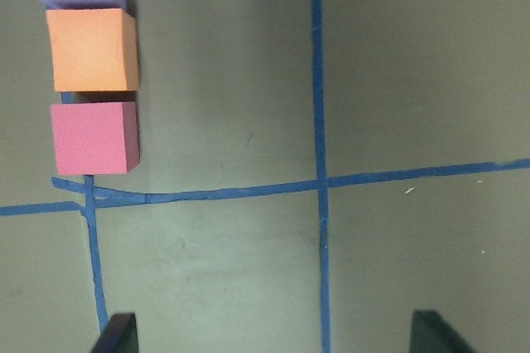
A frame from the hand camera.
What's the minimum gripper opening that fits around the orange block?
70 mm.

